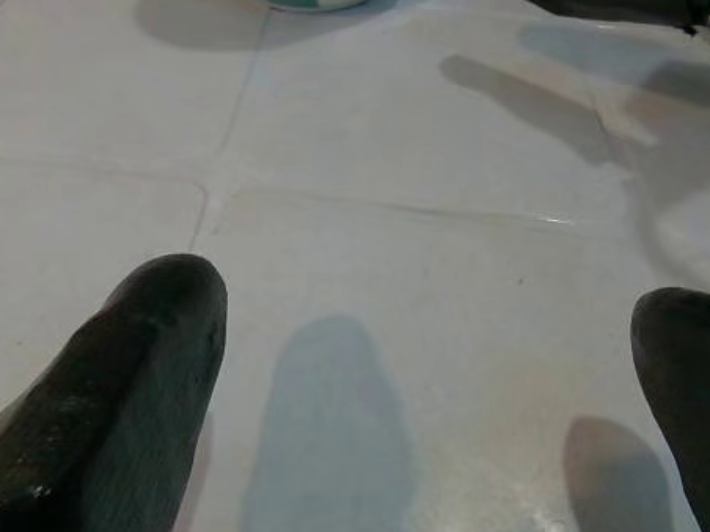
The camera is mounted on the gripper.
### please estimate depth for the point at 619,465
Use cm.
Approximately 12.3cm.

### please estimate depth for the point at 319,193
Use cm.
Approximately 17.6cm.

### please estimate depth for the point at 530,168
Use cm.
Approximately 18.1cm.

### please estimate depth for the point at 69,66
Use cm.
Approximately 22.2cm.

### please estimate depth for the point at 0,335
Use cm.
Approximately 14.8cm.

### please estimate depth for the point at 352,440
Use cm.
Approximately 12.9cm.

